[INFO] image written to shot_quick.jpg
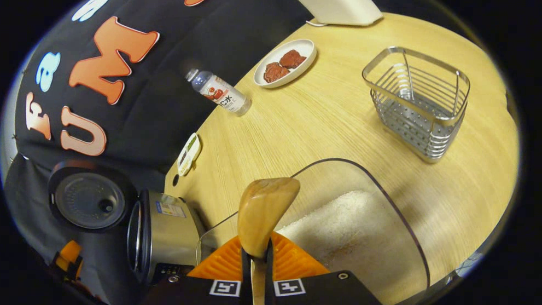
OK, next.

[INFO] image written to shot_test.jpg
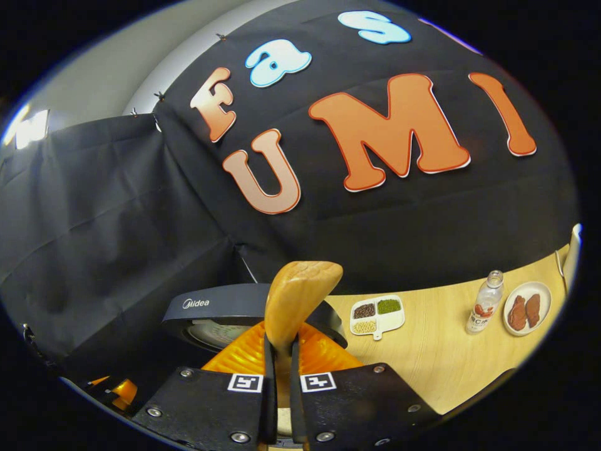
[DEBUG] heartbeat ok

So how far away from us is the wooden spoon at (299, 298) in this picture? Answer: 9.2 cm
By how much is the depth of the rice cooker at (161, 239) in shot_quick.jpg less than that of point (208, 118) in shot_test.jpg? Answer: 39.7 cm
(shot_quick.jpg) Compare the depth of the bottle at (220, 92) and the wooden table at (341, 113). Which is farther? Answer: The bottle
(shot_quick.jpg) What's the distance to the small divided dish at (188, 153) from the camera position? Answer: 60.5 cm
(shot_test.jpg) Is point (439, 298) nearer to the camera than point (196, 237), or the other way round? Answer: Point (439, 298)
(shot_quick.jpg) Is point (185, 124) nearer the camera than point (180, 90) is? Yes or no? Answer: No
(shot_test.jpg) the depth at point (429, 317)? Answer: 40.7 cm
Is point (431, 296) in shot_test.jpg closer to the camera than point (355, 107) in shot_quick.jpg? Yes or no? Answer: No
